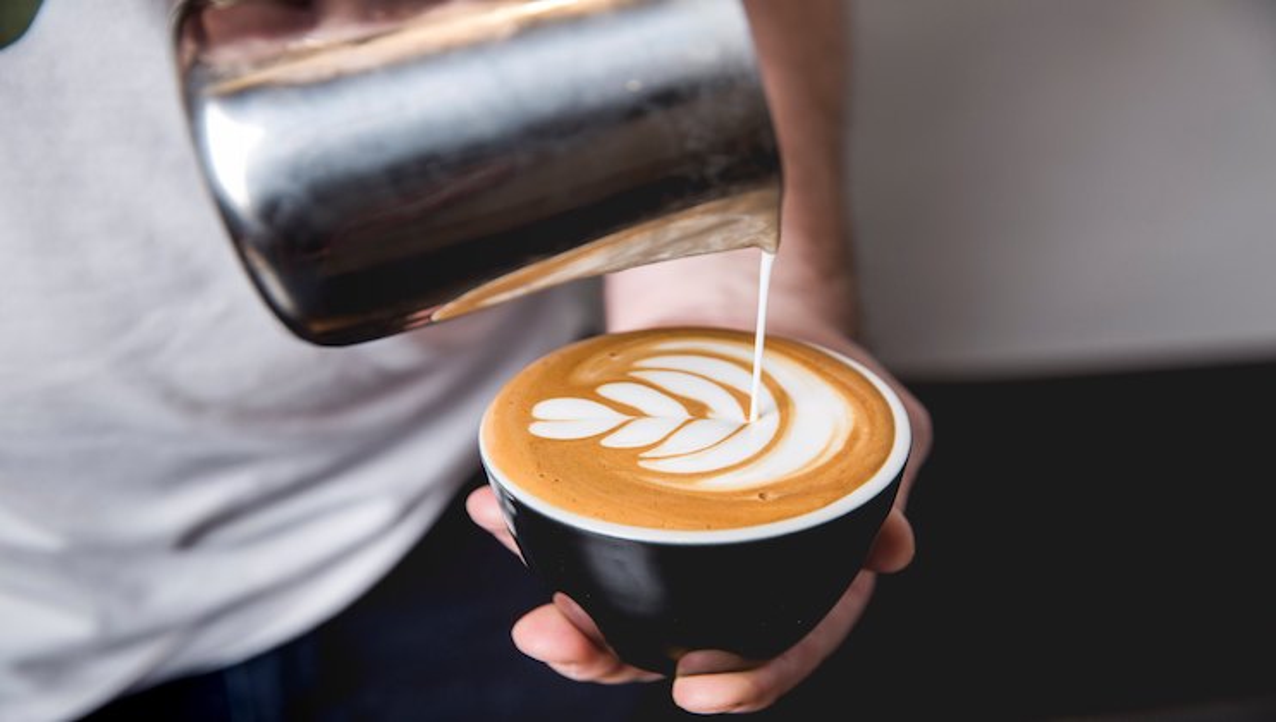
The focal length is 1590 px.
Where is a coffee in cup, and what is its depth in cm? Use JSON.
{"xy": [693, 485], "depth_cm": 37.3}
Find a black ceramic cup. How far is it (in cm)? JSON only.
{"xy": [704, 566], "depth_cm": 35.0}
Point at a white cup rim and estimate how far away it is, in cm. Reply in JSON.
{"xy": [736, 532], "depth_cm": 34.8}
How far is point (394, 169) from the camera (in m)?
0.30
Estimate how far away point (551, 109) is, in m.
0.30
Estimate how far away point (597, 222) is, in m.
0.32
